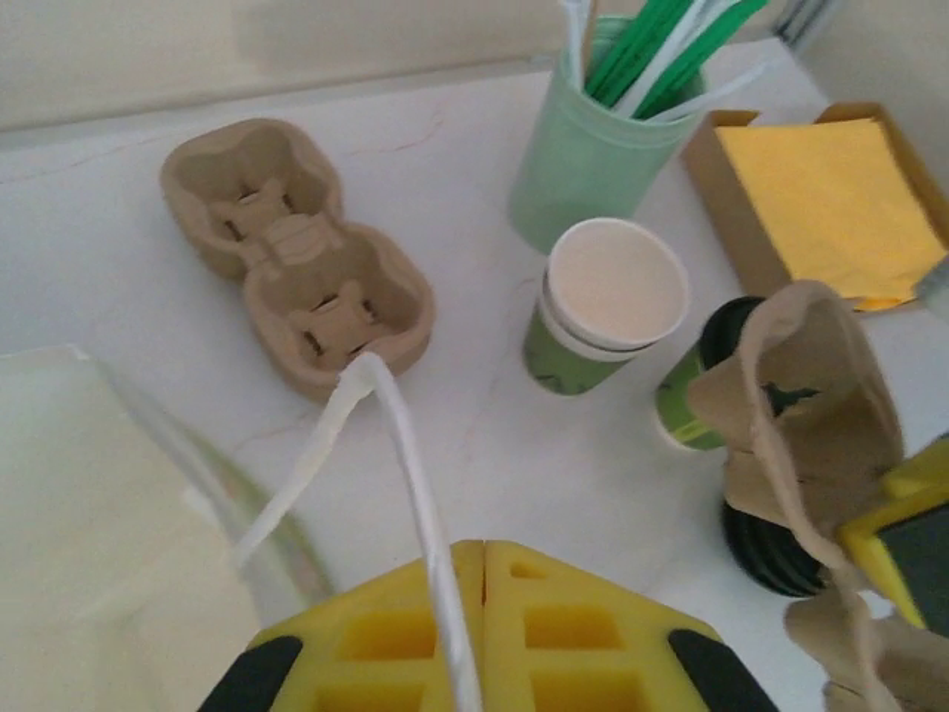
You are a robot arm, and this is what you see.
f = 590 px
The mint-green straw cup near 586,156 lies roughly 36.2 centimeters from the fingertips.
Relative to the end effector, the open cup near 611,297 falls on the right.
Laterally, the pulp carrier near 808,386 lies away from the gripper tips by 15.2 centimeters to the right.
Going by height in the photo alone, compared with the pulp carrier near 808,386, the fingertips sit lower.
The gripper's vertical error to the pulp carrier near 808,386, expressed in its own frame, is 5.8 centimeters down.
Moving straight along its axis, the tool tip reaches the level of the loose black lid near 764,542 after 22.2 centimeters.
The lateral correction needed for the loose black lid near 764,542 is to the right.
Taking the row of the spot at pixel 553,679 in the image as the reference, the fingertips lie above it.
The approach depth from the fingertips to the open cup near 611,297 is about 26.5 centimeters.
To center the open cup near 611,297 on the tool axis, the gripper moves 7.9 centimeters to the right and 5.0 centimeters down.
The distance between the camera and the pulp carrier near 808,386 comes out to 26.9 centimeters.
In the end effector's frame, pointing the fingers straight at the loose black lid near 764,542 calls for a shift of 18.7 centimeters to the right and 20.3 centimeters down.
